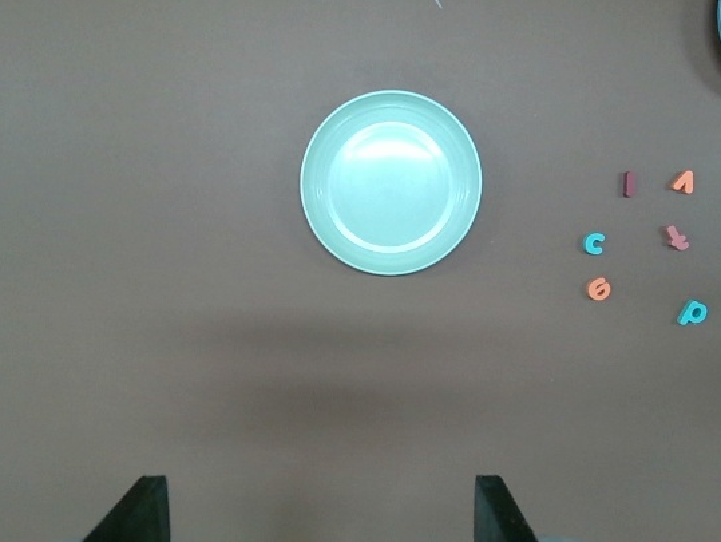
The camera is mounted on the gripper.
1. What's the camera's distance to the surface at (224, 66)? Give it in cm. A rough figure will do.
57
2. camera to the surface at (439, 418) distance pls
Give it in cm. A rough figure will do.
63
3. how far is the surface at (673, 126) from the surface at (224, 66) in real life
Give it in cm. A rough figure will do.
50
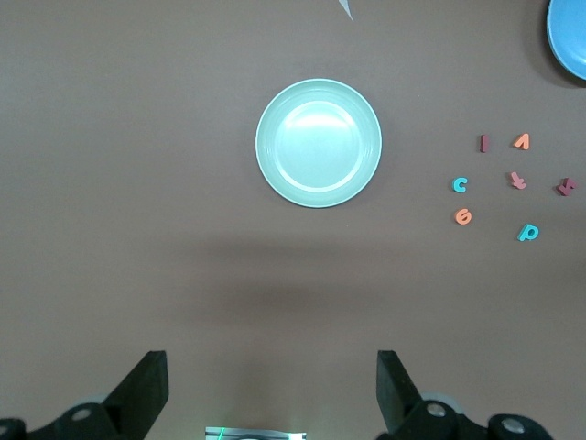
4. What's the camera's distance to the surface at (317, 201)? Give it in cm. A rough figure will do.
58
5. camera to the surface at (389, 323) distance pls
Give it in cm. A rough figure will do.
64
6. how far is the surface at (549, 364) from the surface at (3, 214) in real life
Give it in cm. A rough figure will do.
101
